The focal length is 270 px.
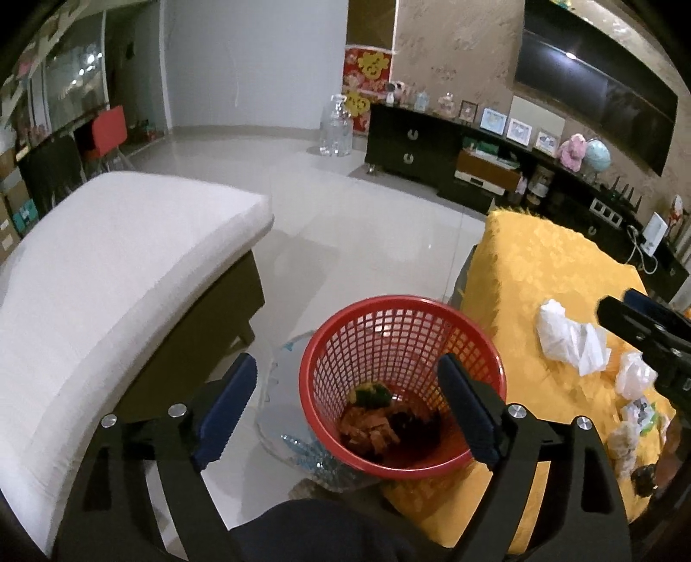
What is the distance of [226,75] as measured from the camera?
1.724m

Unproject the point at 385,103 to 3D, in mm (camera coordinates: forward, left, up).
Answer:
(1159, -206, 968)

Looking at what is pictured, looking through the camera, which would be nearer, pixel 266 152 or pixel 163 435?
pixel 163 435

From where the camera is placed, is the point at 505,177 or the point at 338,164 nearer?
the point at 505,177

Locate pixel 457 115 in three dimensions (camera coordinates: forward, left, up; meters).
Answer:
(1.095, -0.580, 0.900)

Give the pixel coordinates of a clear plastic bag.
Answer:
(633,374)

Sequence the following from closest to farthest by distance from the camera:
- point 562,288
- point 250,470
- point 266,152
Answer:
point 562,288 → point 250,470 → point 266,152

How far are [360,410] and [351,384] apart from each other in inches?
1.66

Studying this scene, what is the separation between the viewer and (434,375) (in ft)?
1.163

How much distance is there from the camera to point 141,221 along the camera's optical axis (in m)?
0.364

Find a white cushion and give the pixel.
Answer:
(108, 277)

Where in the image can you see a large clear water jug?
(336, 132)

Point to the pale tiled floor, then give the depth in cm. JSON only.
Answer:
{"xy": [346, 225], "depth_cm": 110.5}

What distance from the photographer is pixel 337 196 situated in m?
1.276

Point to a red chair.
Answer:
[108, 132]

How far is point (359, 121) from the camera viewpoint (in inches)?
64.57

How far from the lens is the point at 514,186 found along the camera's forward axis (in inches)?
45.31

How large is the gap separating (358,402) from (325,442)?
18.2 cm

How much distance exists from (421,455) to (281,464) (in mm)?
353

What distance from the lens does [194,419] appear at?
0.217 ft

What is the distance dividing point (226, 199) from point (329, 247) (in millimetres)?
598

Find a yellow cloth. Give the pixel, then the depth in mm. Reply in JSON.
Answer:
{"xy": [549, 277], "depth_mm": 383}

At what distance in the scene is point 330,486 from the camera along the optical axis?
296 millimetres
